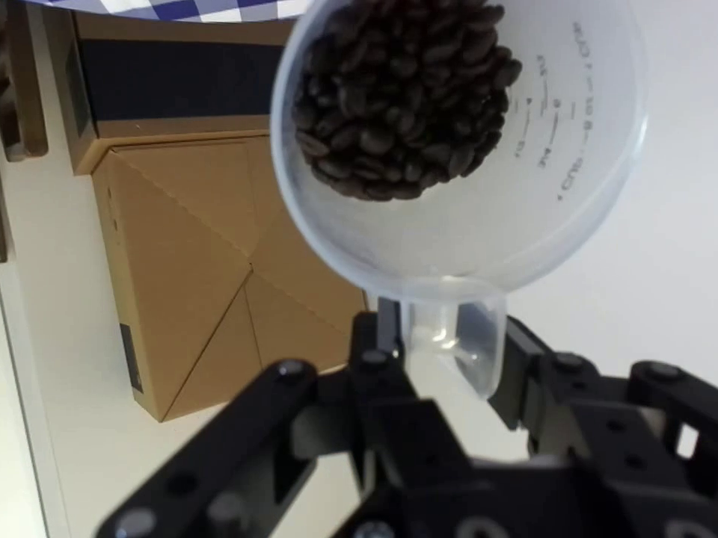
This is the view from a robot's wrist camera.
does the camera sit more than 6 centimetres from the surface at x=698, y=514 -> yes
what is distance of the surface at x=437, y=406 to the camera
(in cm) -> 10.3 centimetres
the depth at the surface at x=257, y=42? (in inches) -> 44.7 inches
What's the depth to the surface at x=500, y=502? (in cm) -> 8.0 centimetres
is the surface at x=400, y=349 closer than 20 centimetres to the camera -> yes
